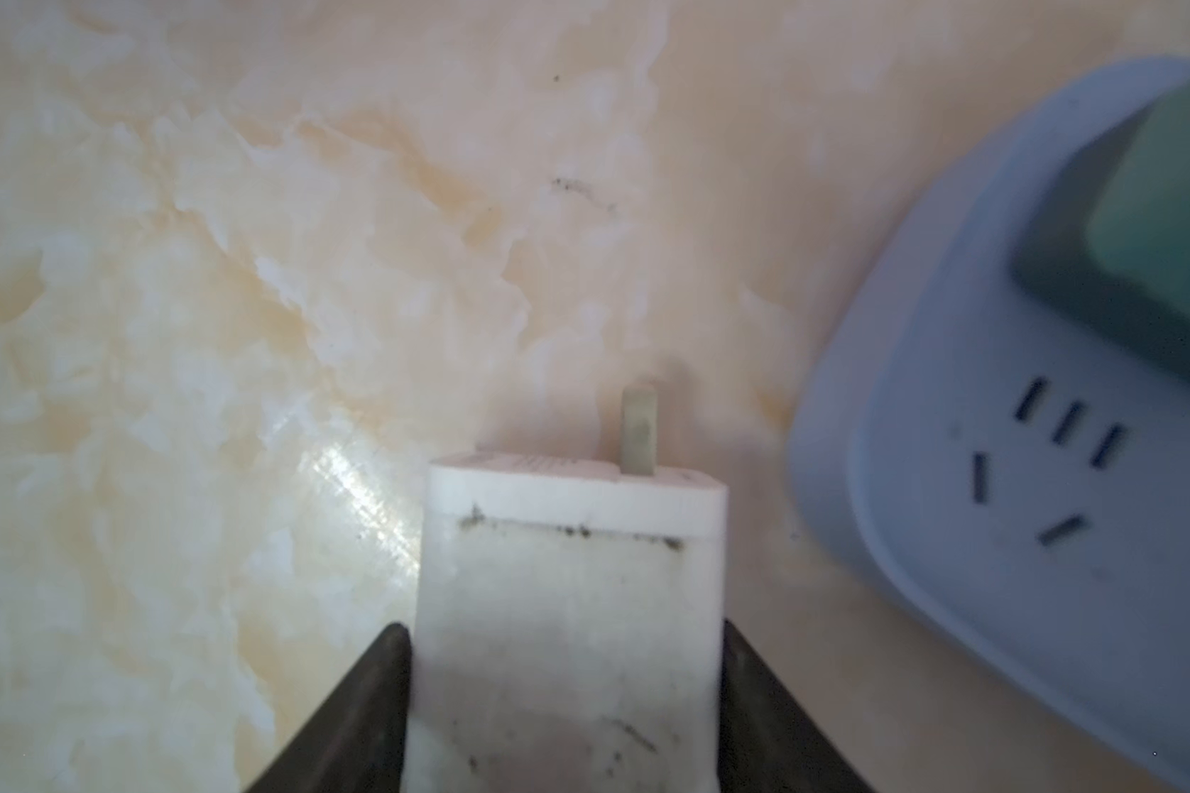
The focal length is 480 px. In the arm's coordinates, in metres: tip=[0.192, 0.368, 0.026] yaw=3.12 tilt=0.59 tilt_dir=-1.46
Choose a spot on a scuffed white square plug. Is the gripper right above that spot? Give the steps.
Scuffed white square plug: at (569, 616)
Spot straight below the gripper: (554, 651)
Error right in the image ≈ 0.004 m
Error up in the image ≈ 0.012 m
Image right, in the arm's axes = (cos(yaw), sin(yaw)) = (cos(3.12), sin(3.12)) = (-1.000, 0.022)
Image up, in the arm's axes = (-sin(yaw), cos(yaw)) = (-0.022, -1.000)
Move = error right · image right + error up · image up = 0.004 · (-1.000, 0.022) + 0.012 · (-0.022, -1.000) = (-0.004, -0.012) m
Goal = tip + move = (0.192, 0.368) + (-0.004, -0.012) = (0.188, 0.356) m
Distance to move = √((-0.004)² + (-0.012)²) = 0.013 m
Lined up (within 0.02 m)? 0.013 < 0.02, so yes
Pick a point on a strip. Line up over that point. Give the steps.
Strip: at (1055, 467)
Spot straight below the gripper: (554, 651)
Error right in the image ≈ 0.081 m
Error up in the image ≈ 0.035 m
Image right, in the arm's axes = (cos(yaw), sin(yaw)) = (cos(3.12), sin(3.12)) = (-1.000, 0.022)
Image up, in the arm's axes = (-sin(yaw), cos(yaw)) = (-0.022, -1.000)
Move = error right · image right + error up · image up = 0.081 · (-1.000, 0.022) + 0.035 · (-0.022, -1.000) = (-0.082, -0.033) m
Goal = tip + move = (0.192, 0.368) + (-0.082, -0.033) = (0.110, 0.335) m
Distance to move = √((-0.082)² + (-0.033)²) = 0.088 m
Already lined up (within 0.02 m)? 0.088 ≥ 0.02, so no
